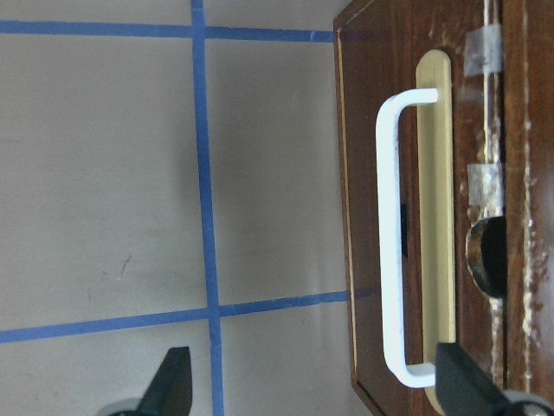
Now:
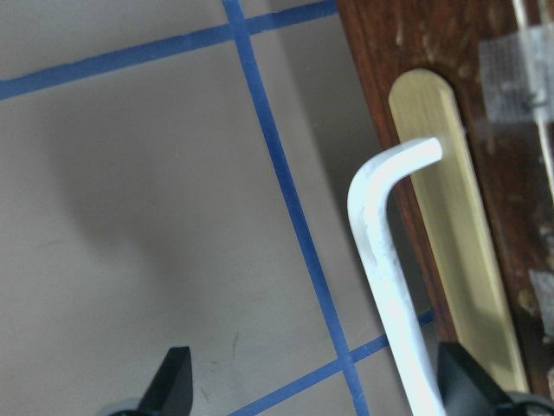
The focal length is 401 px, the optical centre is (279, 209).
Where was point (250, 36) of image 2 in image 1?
[205, 39]
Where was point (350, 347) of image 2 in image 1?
[220, 302]
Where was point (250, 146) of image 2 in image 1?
[182, 117]
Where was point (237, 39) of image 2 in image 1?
[194, 38]
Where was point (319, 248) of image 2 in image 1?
[216, 213]
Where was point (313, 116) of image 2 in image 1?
[239, 111]
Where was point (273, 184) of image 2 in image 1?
[192, 151]
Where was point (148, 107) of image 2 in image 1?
[113, 66]
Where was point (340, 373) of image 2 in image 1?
[206, 320]
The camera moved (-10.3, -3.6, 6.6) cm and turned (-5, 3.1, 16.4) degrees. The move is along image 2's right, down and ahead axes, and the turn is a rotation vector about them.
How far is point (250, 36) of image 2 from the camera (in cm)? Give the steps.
Same point in image 1: (205, 39)
Lens distortion: small
Corrected for the turn = (205, 39) rotated by (5, -3.1, -16.4) degrees = (126, 27)
Parallax in x = 126 - 250 = -124 px
Pixels from centre = 126 - 279 = -153 px
Depth = (focal length * move right - pixels from centre * move ahead) / parallax = (401 * (-10.3) - (-153) * 6.6) / (-124) = (-4130.3 - (-1009.8)) / (-124) = -3120.5 / (-124) = 25.2 cm
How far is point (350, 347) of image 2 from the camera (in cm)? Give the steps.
Same point in image 1: (220, 302)
Lens distortion: small
Corrected for the turn = (220, 302) rotated by (5, -3.1, -16.4) degrees = (223, 282)
Parallax in x = 223 - 350 = -127 px
Pixels from centre = 223 - 279 = -56 px
Depth = (focal length * move right - pixels from centre * move ahead) / parallax = (401 * (-10.3) - (-56) * 6.6) / (-127) = (-4130.3 - (-369.6)) / (-127) = -3760.7 / (-127) = 29.6 cm
